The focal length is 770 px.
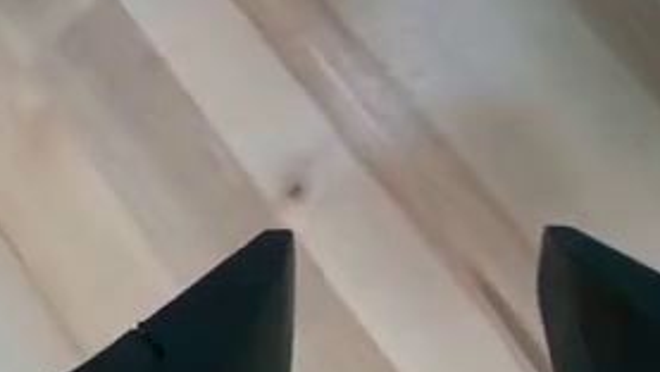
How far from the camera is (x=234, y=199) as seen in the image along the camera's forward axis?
25.9 centimetres

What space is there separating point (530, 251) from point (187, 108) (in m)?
0.120

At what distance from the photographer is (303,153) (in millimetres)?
251

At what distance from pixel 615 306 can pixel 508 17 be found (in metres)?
0.161

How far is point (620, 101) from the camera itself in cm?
22.2

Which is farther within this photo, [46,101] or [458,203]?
[46,101]

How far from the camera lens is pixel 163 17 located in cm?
25.8

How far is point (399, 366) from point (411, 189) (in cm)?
5.7

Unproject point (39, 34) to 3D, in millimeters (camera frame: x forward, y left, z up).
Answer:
(271, 101, 53)

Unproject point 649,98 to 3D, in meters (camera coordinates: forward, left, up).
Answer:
(0.220, -0.093, 0.025)

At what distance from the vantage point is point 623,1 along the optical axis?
0.218 m

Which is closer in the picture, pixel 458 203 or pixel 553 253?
pixel 553 253

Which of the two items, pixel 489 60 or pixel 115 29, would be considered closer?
pixel 489 60

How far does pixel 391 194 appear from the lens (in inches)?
9.62

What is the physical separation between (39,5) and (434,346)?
0.581 feet

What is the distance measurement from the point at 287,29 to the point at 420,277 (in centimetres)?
8.9

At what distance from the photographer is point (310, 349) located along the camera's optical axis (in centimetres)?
25.9

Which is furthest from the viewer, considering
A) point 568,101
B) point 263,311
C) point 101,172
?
point 101,172

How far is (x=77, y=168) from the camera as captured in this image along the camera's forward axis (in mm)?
274

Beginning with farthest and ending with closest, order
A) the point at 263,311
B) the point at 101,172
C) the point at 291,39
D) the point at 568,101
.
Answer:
the point at 101,172
the point at 291,39
the point at 568,101
the point at 263,311

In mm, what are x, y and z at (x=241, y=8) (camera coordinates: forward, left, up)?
(250, 28, 58)

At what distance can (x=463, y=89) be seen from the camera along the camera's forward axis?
234 mm

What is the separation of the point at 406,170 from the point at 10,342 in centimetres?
16.0
